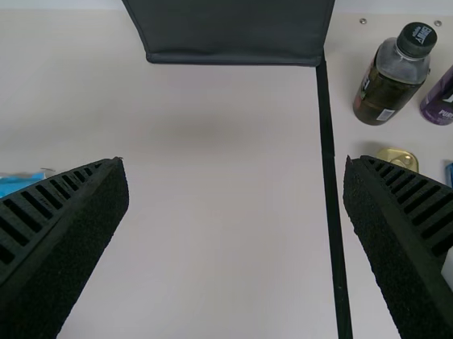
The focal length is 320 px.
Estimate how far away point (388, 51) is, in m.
0.39
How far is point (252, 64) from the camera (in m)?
0.54
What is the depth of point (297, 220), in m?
0.43
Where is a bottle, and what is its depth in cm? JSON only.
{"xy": [398, 69], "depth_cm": 38.5}
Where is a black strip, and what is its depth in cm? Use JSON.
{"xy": [342, 311], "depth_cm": 38.9}
